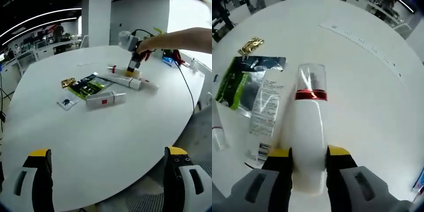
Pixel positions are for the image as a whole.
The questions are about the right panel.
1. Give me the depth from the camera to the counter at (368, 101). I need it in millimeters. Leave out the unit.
147
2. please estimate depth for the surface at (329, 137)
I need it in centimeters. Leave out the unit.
12.9
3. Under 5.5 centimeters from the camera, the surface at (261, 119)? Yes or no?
no
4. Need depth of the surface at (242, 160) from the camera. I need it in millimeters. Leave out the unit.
103
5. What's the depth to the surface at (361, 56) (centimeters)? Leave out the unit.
17.1
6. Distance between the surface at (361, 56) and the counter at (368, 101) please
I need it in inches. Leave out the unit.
4.1
